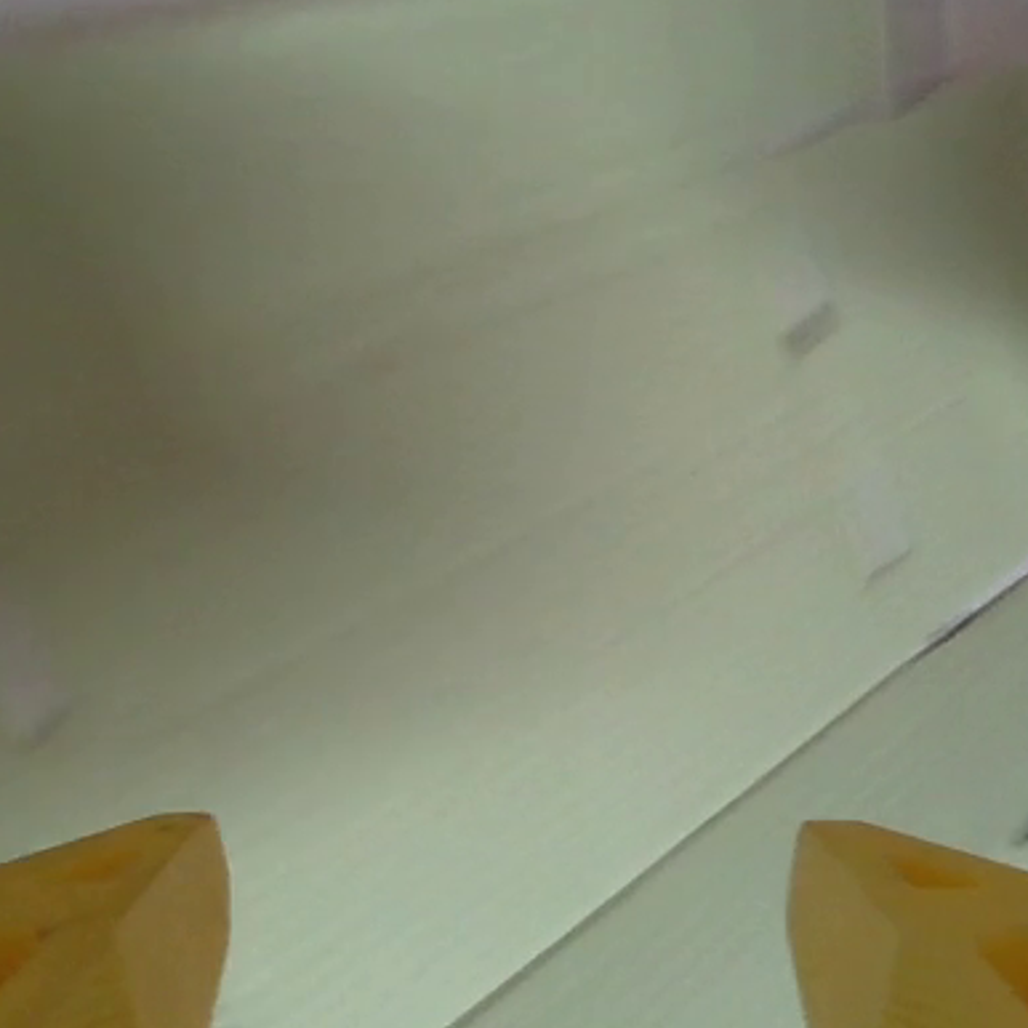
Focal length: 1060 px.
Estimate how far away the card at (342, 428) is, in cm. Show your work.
Real size ≈ 14.5 cm
Edge pixels: (264, 12), (454, 1017)
Apparent size = sqrt((454 - 264)^2 + (1017 - 12)^2) = 1023 px
Distance = focal length * real size / apparent size = 1060 * 14.5 / 1023 = 15.0 cm
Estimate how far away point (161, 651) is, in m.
0.13
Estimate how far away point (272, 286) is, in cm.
14.5
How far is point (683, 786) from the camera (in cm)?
17.3
